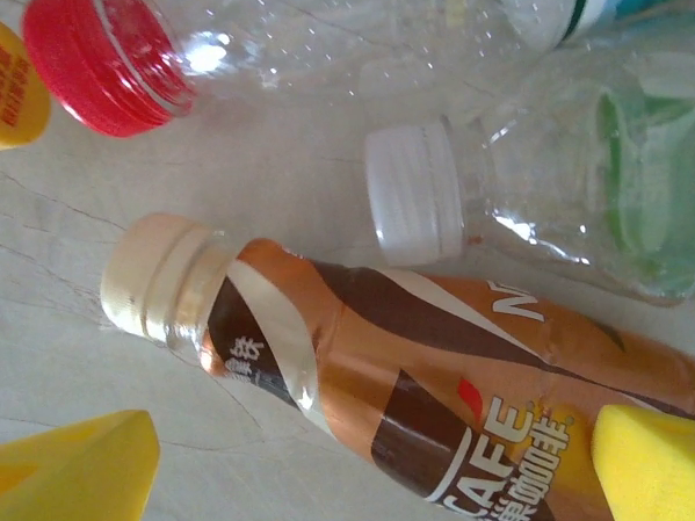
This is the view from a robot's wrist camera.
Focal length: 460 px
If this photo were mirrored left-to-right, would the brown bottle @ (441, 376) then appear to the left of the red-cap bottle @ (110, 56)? Yes
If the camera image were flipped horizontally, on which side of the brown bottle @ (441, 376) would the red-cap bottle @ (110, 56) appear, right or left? Right
